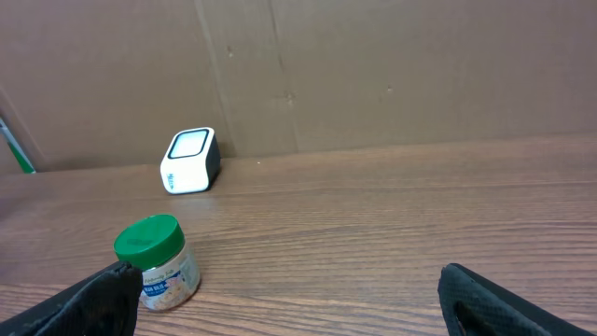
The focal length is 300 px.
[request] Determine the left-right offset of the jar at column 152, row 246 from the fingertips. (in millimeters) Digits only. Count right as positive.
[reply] -141
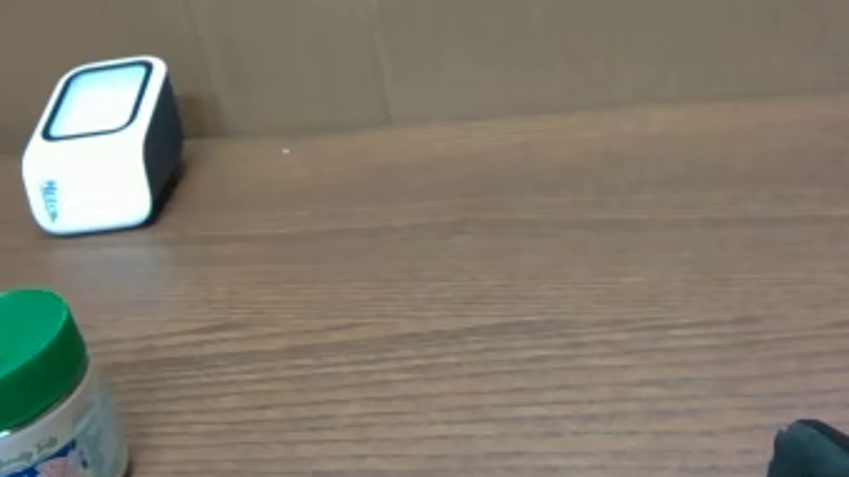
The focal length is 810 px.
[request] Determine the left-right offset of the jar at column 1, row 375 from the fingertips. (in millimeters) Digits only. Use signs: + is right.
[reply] -141
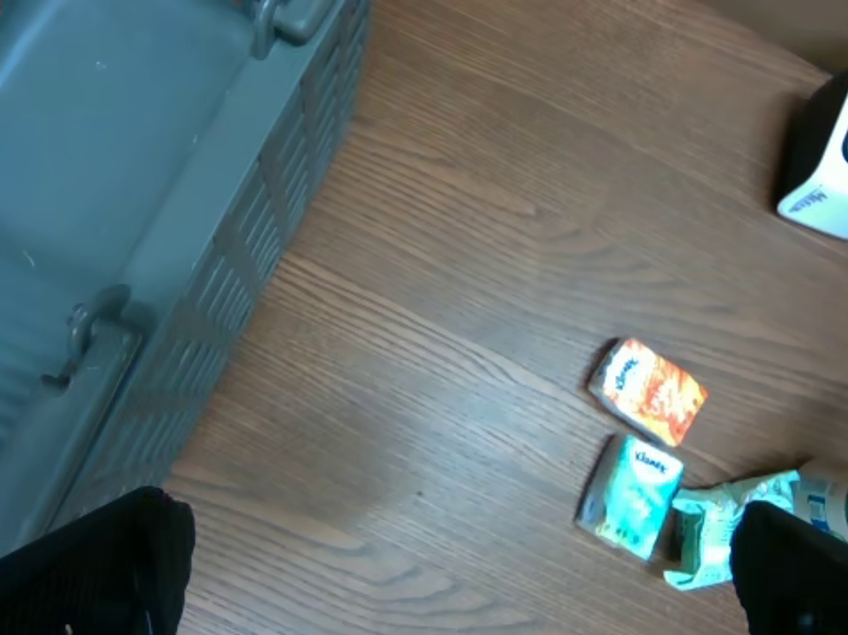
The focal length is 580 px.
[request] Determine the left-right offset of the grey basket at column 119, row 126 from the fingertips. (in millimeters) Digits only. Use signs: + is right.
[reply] -234
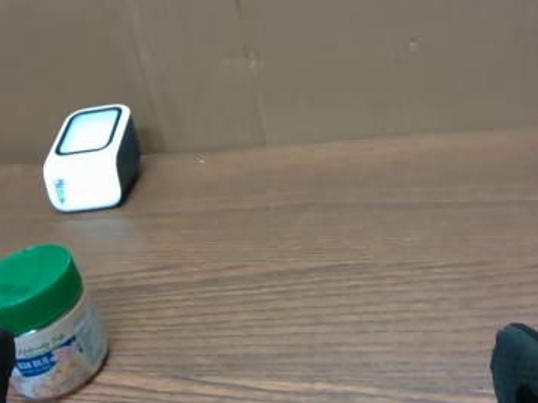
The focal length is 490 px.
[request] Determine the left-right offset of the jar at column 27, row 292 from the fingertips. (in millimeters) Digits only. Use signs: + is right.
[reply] -145
